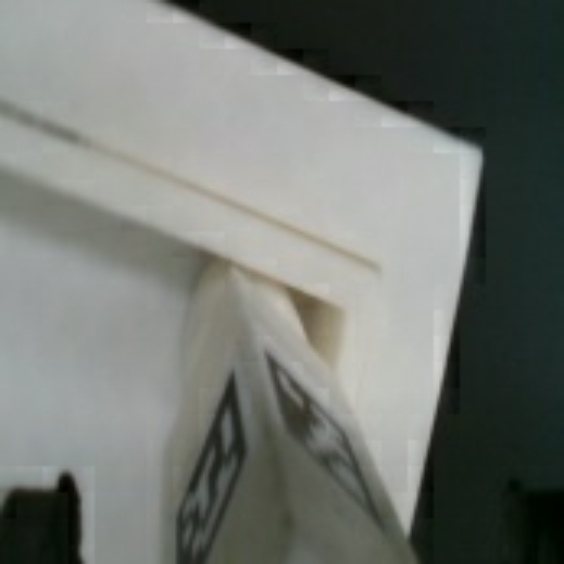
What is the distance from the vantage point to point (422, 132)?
12.0cm

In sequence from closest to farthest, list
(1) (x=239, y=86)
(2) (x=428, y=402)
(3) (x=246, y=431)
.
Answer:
(3) (x=246, y=431), (1) (x=239, y=86), (2) (x=428, y=402)

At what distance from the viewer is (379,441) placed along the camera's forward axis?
5.08 inches

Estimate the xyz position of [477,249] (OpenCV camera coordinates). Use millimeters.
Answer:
(58, -6, 158)

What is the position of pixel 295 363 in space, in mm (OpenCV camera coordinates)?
(3, 9, 104)

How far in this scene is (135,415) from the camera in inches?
5.64

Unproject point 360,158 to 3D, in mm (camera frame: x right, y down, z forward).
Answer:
(18, -16, 117)

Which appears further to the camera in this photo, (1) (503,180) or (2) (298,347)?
(1) (503,180)

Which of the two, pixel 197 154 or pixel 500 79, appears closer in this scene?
pixel 197 154

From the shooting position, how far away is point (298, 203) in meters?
0.116

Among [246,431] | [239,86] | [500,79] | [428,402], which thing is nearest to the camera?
[246,431]

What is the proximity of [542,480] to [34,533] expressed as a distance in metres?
0.160

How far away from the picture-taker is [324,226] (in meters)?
0.118

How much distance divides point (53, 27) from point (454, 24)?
10.5 cm

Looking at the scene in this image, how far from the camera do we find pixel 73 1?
3.94 inches

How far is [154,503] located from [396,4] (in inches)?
4.10

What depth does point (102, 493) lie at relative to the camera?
14.5 centimetres

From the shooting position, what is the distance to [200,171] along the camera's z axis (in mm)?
110

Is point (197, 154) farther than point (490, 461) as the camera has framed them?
No

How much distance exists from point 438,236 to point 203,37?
60 mm

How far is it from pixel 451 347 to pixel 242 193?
8.1 cm

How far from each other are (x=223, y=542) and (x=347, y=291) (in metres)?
0.055

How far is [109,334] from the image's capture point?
13.8 cm
